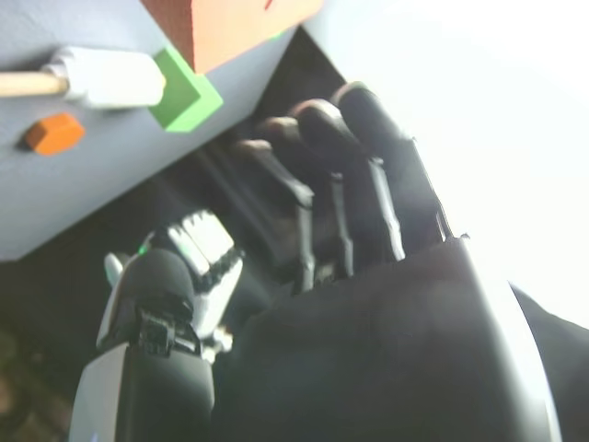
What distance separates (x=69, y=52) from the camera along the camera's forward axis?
0.782ft

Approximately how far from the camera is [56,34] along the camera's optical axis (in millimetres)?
224

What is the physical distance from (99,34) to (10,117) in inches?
4.43

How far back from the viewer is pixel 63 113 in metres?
0.314

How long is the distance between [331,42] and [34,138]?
59.1 cm

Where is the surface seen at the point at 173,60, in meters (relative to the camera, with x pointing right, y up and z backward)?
(-0.158, 0.195, -0.336)

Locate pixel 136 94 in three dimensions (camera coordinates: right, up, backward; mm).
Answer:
(-170, 134, -287)

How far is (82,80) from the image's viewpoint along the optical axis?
240 millimetres

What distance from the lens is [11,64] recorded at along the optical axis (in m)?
0.218

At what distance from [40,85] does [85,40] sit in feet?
0.204

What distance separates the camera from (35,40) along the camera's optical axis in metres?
0.215

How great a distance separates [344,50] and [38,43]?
58.9 centimetres

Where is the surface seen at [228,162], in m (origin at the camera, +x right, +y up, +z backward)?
(-0.253, 0.213, -0.890)

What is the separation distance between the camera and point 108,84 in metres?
0.258

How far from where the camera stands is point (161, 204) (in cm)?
84.1

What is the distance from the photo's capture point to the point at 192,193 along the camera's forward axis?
2.838ft

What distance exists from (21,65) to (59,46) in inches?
1.24
